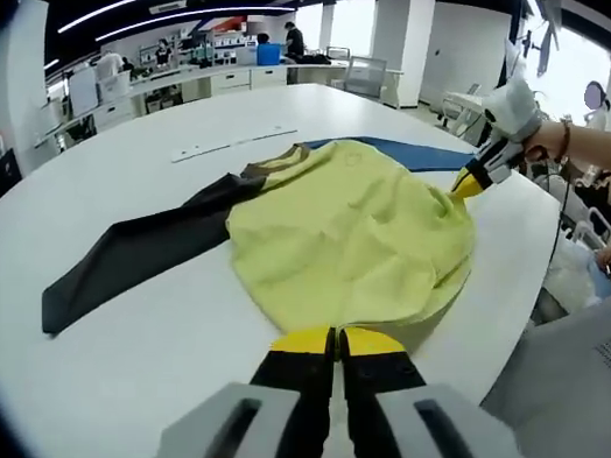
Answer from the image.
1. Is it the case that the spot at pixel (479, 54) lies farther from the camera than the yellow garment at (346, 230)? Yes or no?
yes
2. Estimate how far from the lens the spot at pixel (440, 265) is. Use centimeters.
23.9 cm, roughly.
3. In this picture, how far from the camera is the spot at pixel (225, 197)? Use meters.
The camera is 0.326 m from the spot at pixel (225, 197).
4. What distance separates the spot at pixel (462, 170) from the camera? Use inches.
12.2 in.
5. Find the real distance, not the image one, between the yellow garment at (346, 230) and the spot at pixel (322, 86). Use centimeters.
Roughly 100.7 cm.
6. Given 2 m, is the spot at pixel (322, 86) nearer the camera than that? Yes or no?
yes
